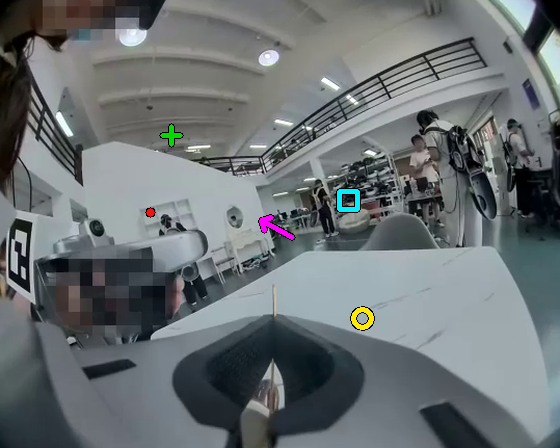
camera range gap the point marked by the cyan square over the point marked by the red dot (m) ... 1.92
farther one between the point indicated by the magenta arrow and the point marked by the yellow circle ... point indicated by the magenta arrow
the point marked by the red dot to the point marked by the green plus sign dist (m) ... 5.16
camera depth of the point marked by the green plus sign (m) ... 5.46
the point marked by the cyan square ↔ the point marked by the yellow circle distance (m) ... 4.59
